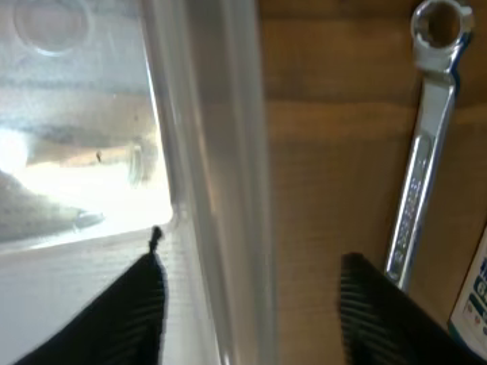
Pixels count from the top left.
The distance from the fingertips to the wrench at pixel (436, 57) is 10.0 centimeters.
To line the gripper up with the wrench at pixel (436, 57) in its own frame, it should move 6.2 centimeters to the right and 3.2 centimeters up.
